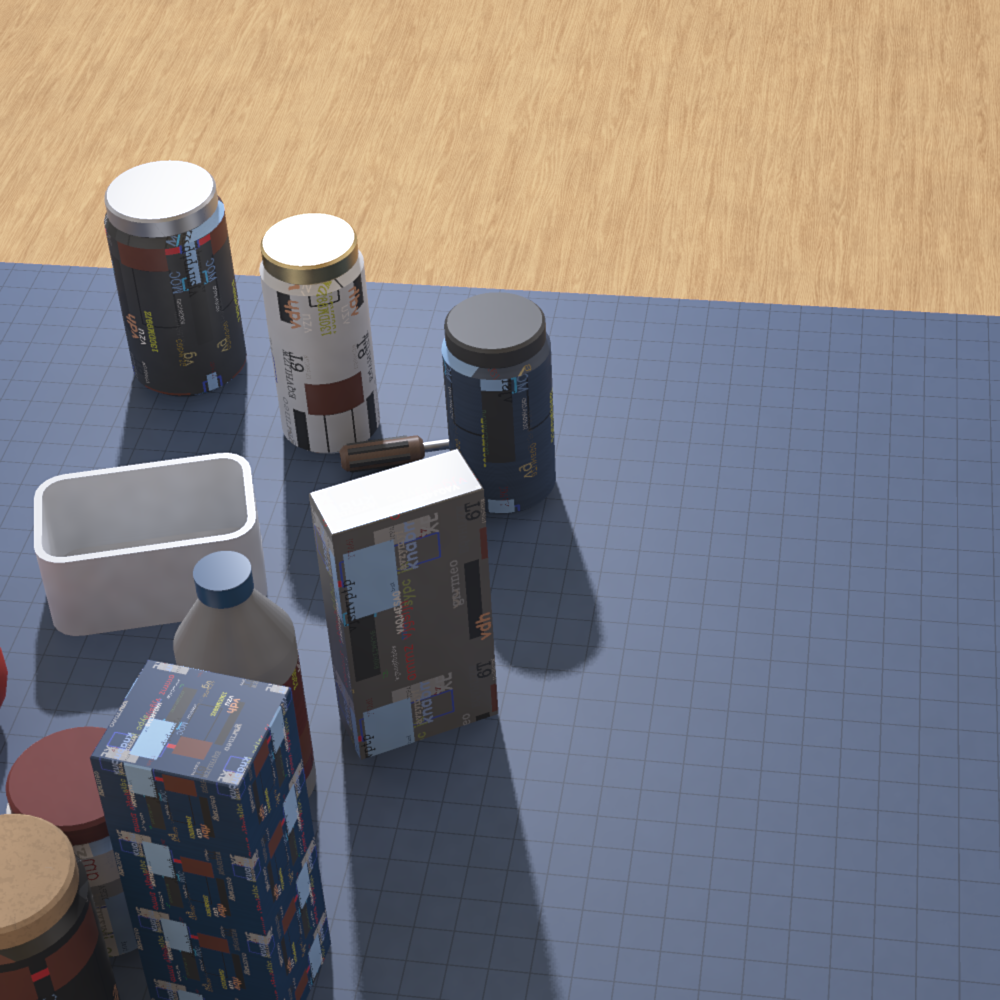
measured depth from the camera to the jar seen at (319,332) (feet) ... 4
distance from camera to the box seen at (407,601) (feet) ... 4
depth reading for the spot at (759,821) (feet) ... 4
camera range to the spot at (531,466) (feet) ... 4
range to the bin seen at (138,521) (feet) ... 4
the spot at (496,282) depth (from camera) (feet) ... 9
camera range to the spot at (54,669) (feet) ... 4
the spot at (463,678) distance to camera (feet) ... 4
